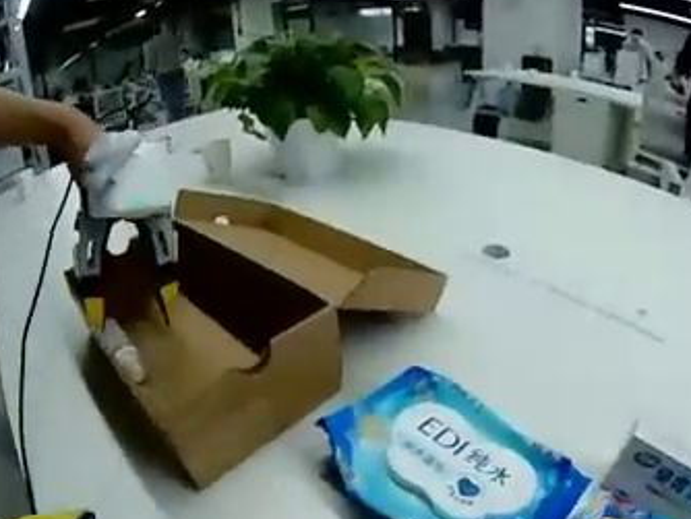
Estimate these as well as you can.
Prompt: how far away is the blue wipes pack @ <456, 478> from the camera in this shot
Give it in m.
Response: 0.244 m

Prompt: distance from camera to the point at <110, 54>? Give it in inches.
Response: 197.0 in

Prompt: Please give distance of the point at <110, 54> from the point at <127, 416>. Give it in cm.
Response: 635.8 cm

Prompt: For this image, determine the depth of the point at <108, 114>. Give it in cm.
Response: 483.6 cm

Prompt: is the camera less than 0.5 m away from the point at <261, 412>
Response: Yes

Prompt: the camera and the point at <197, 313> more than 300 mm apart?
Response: Yes

